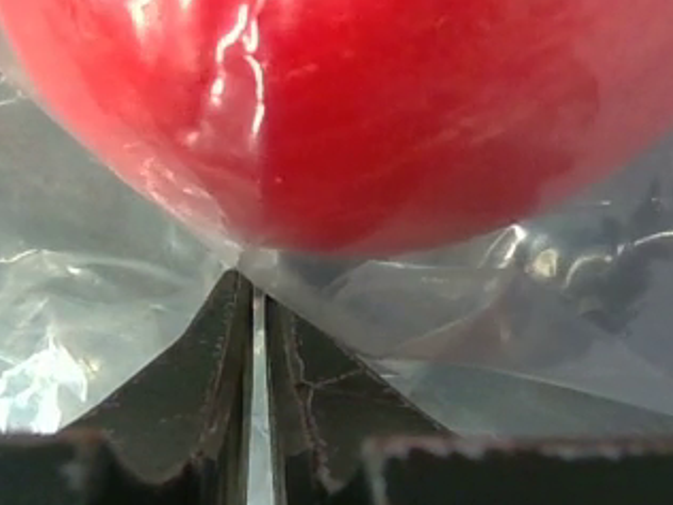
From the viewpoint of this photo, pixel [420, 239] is 3.9 in away.
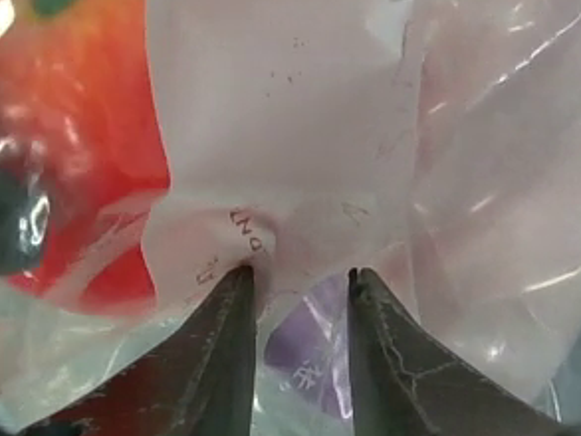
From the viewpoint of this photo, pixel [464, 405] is 3.3 in away.
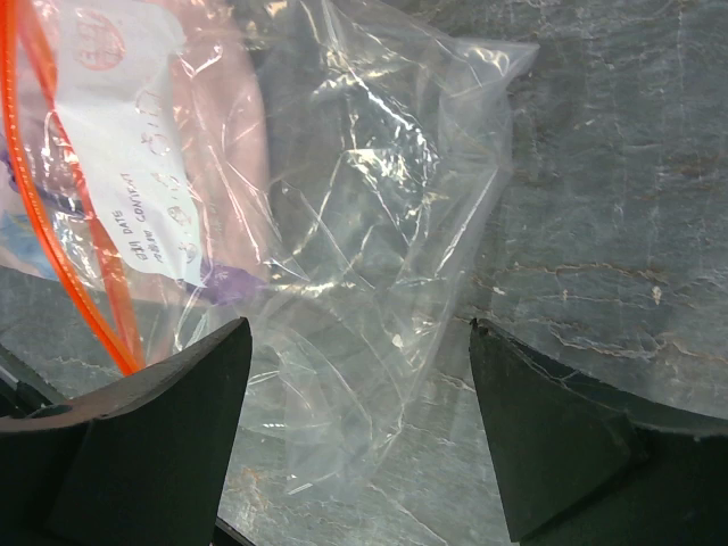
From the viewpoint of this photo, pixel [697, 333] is 6.3 in away.
